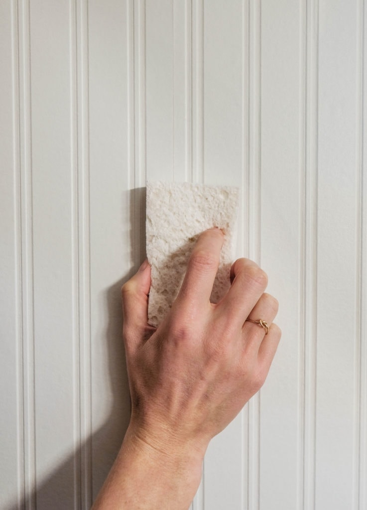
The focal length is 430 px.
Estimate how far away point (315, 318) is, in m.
0.300
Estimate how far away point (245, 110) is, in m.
0.299
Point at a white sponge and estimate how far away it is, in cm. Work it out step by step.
Location: (182, 236)
Edge pixels: (155, 324), (202, 185)
Apparent size = sqrt((202 - 155)^2 + (324 - 185)^2) = 147 px
True size: about 10.0 cm
Distance from the camera = focal length * true size / apparent size = 430 * 10.0 / 147 = 29.3 cm
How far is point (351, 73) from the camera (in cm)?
29.5
